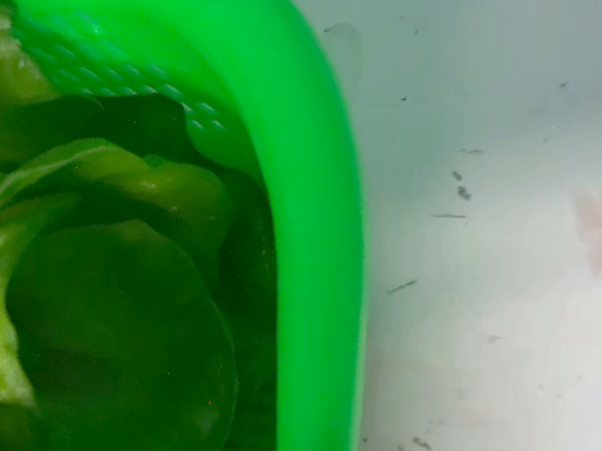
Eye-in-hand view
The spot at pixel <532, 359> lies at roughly 16.7 cm from the camera.
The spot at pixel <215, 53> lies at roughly 9.6 cm from the camera.
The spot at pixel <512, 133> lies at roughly 16.9 cm from the camera.
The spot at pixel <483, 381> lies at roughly 17.2 cm from the camera.
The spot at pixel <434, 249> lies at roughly 17.8 cm from the camera.
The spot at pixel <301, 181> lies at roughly 9.0 cm from the camera.
